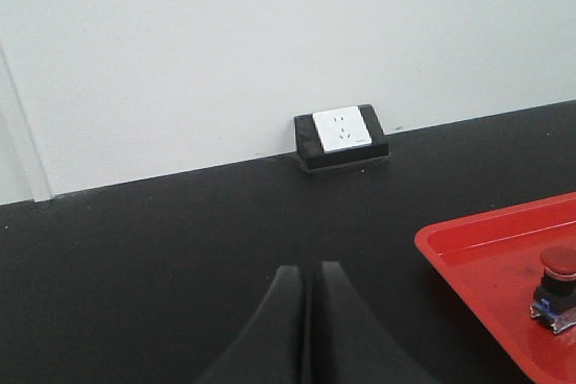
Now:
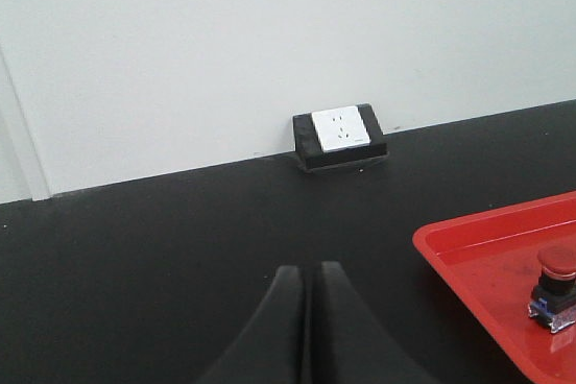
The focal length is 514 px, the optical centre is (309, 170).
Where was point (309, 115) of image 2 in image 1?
[310, 115]
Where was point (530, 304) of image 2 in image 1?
[532, 304]
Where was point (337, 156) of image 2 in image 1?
[338, 156]
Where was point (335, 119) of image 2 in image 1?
[336, 120]
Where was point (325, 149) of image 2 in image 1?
[326, 150]
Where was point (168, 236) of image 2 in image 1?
[169, 237]
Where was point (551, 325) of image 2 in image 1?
[553, 325]
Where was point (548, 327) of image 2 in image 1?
[550, 327]
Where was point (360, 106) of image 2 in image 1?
[361, 107]
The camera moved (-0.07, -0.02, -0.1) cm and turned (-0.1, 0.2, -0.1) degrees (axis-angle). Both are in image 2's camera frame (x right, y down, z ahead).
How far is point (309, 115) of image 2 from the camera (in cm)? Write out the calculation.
Same point in image 1: (310, 115)
Lens distortion: small
With the camera's turn undone = (310, 115) rotated by (0.1, -0.2, 0.1) degrees = (308, 114)
Parallax in x = 308 - 309 = -1 px, too small to triangulate
Depth ≈ 91.6 cm
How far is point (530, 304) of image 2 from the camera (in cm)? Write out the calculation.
Same point in image 1: (532, 304)
Lens distortion: small
With the camera's turn undone = (532, 304) rotated by (0.1, -0.2, 0.1) degrees = (530, 303)
Parallax in y = 303 - 304 = -1 px, too small to triangulate
Depth ≈ 50.1 cm
